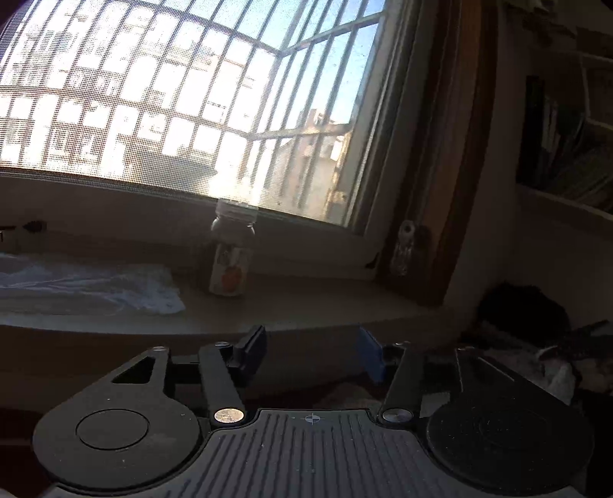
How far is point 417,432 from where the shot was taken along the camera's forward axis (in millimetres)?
54

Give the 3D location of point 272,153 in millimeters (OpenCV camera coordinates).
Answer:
(-51, -139, 351)

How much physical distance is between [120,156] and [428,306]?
47.7 centimetres

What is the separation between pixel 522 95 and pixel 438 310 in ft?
2.236

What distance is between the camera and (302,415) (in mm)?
60

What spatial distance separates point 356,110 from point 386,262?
0.264m

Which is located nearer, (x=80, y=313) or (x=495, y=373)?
(x=495, y=373)

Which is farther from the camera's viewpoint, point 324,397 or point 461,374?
point 324,397

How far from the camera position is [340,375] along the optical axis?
367 millimetres

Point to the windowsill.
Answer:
[307,310]

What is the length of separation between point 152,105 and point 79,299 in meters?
0.214

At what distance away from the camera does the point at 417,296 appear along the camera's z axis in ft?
1.437

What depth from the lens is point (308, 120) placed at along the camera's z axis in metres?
0.369

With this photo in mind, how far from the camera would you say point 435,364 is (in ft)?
0.260

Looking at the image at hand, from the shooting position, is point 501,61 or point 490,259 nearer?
point 501,61

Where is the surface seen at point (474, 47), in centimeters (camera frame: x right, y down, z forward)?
(30.1, -39.3, 34.9)

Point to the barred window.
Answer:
(172, 96)

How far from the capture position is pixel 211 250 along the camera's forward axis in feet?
0.810

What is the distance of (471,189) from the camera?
41.8 centimetres
